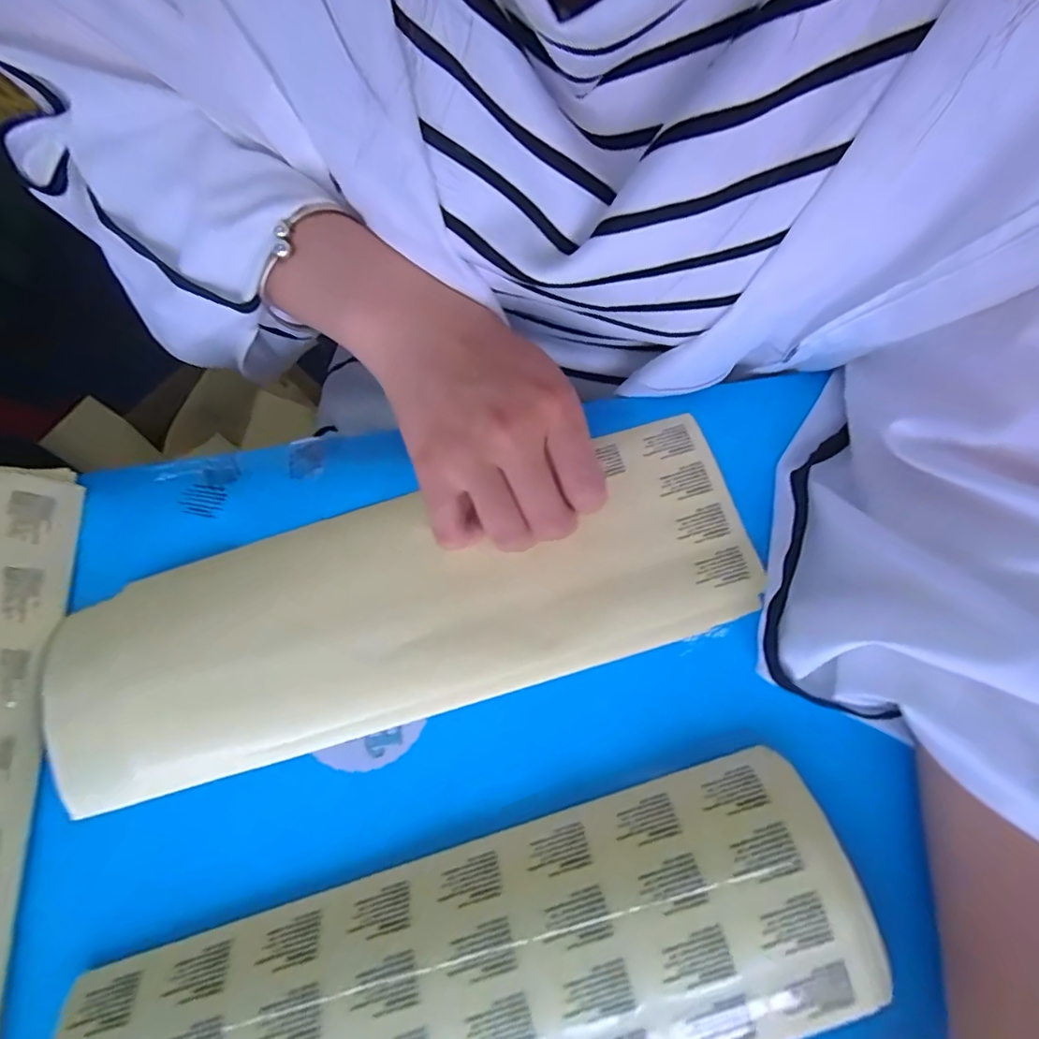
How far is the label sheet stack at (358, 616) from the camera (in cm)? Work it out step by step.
Opposite edges: (41, 726), (740, 515)
Actual size ≈ 35.0 cm
Apparent size = √((740 − 41)² + (726 − 515)²) = 730 px
Focal length ≈ 520 px
Depth = focal length × actual size ÷ apparent size = 520 × 35.0 ÷ 730 = 24.9 cm
